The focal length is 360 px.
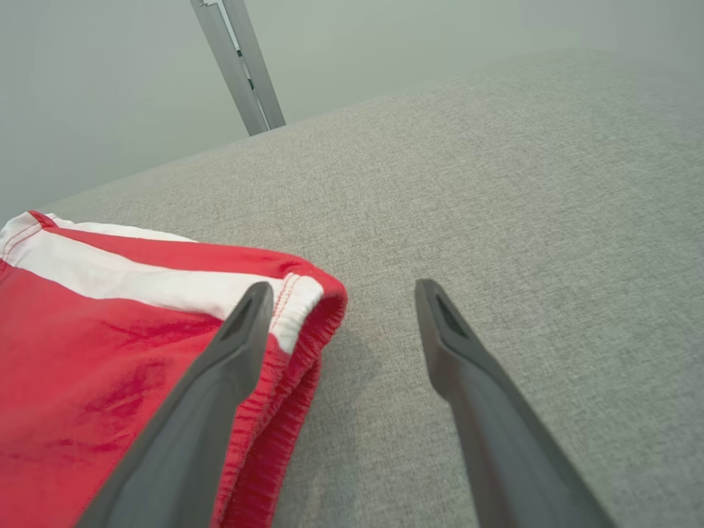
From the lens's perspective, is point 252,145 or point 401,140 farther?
point 252,145

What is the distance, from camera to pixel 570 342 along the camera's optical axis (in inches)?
5.77

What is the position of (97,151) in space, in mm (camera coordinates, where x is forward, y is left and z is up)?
(625, 466, 206)

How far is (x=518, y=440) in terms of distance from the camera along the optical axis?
0.209 ft

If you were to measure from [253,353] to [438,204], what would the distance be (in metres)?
0.160

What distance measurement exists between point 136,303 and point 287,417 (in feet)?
0.295

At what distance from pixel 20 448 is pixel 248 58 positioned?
0.622 meters

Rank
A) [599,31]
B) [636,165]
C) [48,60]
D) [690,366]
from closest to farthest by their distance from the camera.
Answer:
[690,366] → [636,165] → [48,60] → [599,31]

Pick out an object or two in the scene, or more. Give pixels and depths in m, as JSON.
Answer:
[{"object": "garment", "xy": [45, 345], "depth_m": 0.165}]

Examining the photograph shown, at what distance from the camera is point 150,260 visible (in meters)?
0.190

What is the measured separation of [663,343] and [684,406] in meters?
0.024

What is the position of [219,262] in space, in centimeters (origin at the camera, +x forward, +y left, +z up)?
(16.7, 6.3, 0.0)

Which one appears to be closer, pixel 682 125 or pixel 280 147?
pixel 682 125

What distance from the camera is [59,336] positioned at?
16.4cm

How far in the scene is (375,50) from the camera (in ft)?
2.022

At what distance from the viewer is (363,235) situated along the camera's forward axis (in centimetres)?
20.9

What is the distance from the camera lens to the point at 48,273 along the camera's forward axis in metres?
0.216

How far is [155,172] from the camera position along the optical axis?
0.358 m
